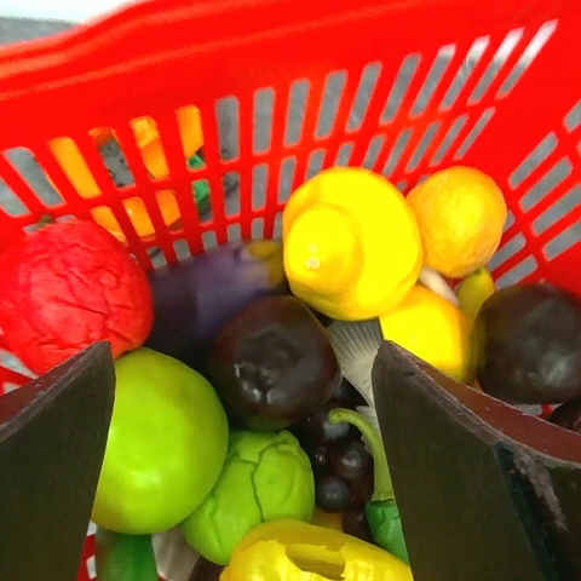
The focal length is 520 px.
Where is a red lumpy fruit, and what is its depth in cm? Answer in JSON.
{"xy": [68, 291], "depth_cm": 20.1}
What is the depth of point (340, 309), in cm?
24.7
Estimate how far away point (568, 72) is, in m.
0.235
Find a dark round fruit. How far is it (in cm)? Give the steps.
Location: (271, 361)
Edges: (242, 308), (302, 418)
Size in pixels = sqrt((302 - 242)^2 + (418 - 308)^2) = 125 px
True size: about 5.8 cm
Distance from the camera = focal length * true size / size in pixels = 520 * 5.8 / 125 = 24.1 cm
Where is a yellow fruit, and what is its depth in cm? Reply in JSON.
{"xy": [350, 242], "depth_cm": 22.4}
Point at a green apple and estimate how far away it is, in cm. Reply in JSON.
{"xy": [162, 436], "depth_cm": 20.8}
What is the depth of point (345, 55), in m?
0.198
